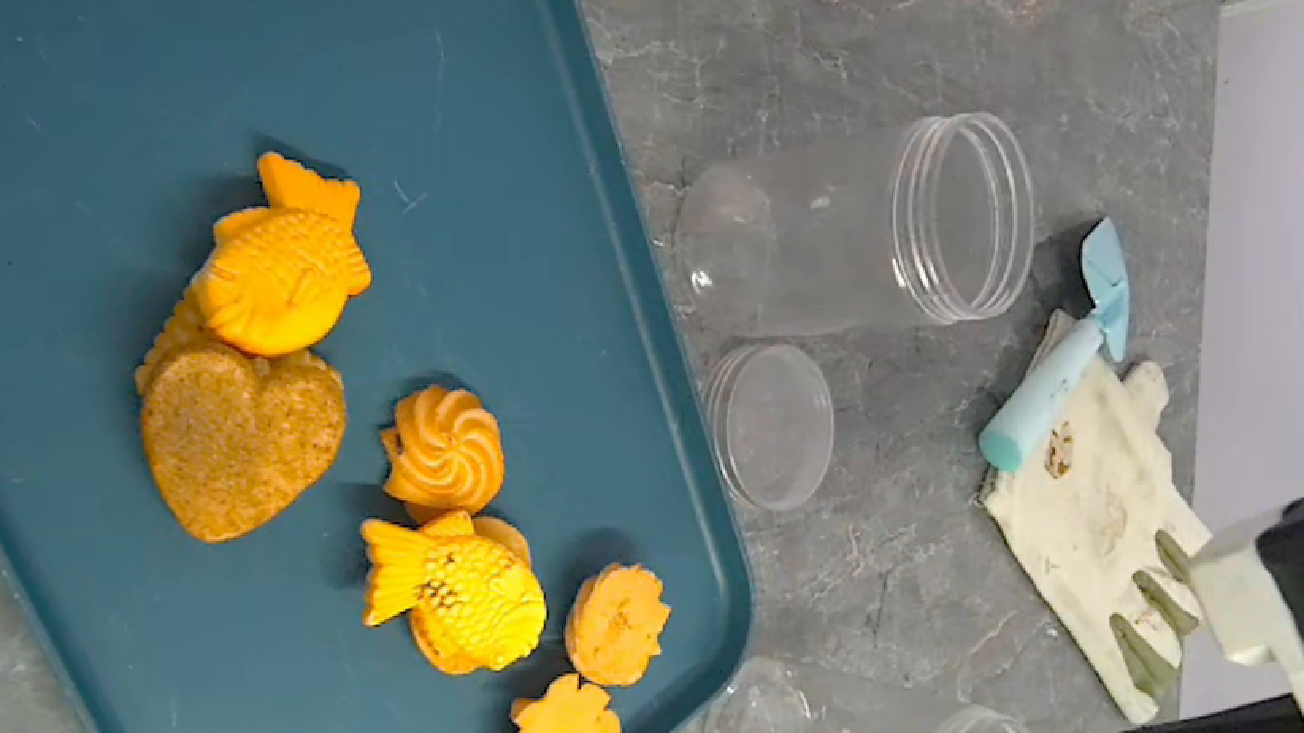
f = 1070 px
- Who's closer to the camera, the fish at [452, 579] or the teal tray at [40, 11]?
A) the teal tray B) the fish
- A)
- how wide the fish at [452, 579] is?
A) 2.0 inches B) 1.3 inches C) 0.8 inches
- A)
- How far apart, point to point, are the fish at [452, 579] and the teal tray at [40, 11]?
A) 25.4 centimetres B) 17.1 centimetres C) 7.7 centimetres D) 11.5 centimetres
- B)
